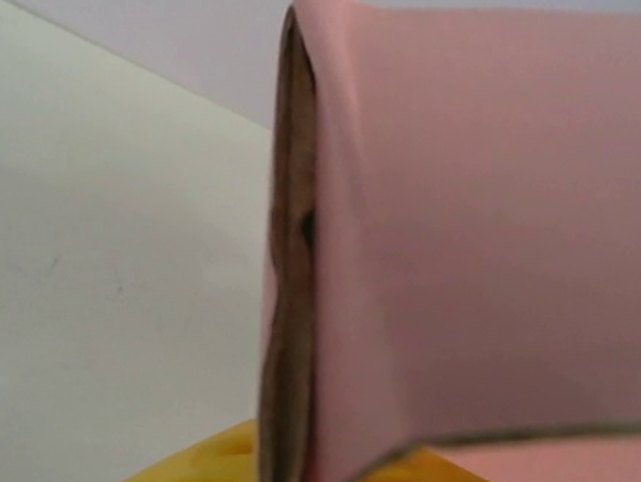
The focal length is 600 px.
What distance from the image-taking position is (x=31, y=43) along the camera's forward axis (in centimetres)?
40.4

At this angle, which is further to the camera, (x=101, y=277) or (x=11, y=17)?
(x=11, y=17)

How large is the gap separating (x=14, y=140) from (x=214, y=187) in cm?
17.3

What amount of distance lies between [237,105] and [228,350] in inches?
11.43

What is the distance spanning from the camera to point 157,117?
475 millimetres

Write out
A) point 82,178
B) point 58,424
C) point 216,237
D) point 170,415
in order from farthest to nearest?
point 216,237, point 82,178, point 170,415, point 58,424

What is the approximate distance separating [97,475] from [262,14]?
1.279 feet

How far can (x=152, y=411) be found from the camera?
0.306m

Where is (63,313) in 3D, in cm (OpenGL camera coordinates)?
(-13.1, -3.7, -29.7)

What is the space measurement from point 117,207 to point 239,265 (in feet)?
0.348

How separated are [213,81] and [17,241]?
0.965 ft

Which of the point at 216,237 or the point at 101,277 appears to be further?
the point at 216,237

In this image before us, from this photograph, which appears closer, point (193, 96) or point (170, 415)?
point (170, 415)

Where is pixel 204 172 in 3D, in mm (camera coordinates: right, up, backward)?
(-95, 56, -483)

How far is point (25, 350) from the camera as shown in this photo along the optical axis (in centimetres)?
26.9

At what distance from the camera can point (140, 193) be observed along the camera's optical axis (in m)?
0.402

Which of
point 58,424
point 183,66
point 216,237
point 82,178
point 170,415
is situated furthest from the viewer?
point 183,66

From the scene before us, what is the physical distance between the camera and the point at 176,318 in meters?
0.360

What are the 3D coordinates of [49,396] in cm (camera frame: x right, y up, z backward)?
(-12.4, -7.1, -26.7)

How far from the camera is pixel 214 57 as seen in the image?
0.526 metres

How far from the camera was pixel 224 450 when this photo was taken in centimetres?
7.9

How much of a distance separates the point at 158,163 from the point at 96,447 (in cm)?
22.9

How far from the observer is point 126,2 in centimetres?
44.8
